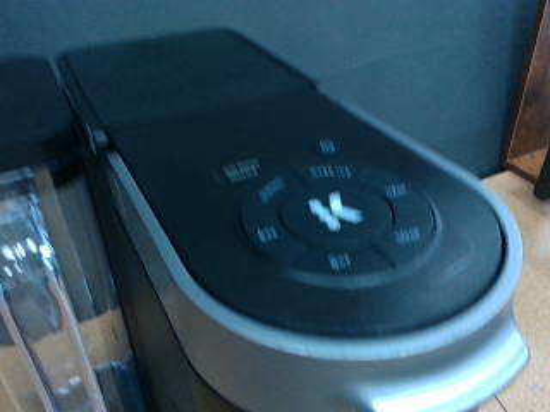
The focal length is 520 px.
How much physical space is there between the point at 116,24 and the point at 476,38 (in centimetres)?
46.4

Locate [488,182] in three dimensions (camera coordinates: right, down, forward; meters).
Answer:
(0.303, -0.034, 0.782)

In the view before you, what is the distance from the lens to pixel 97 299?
0.298m

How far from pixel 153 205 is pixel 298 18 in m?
0.436

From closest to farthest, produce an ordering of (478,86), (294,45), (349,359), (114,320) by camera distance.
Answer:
(349,359) → (114,320) → (294,45) → (478,86)

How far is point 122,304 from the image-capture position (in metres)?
0.312

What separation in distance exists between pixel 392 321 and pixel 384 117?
576mm

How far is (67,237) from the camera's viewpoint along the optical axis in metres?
0.266

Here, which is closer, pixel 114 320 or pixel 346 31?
pixel 114 320

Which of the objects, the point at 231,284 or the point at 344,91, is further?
the point at 344,91

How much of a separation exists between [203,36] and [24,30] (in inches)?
7.33

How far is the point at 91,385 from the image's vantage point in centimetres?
26.4

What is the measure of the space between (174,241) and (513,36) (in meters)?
0.694

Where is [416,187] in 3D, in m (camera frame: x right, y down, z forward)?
(0.049, -0.006, 0.192)

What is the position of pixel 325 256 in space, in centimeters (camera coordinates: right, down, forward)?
(1.3, 1.6, 16.1)

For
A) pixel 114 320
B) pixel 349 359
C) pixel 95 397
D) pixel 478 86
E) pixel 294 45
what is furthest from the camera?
pixel 478 86

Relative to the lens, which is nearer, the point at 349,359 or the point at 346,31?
the point at 349,359

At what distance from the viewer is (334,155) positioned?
0.703 feet

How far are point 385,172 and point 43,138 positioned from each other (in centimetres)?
15.1

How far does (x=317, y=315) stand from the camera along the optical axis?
0.469 feet

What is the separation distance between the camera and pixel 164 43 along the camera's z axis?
0.337 meters

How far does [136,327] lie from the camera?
0.300 metres

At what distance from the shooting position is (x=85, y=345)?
253 millimetres
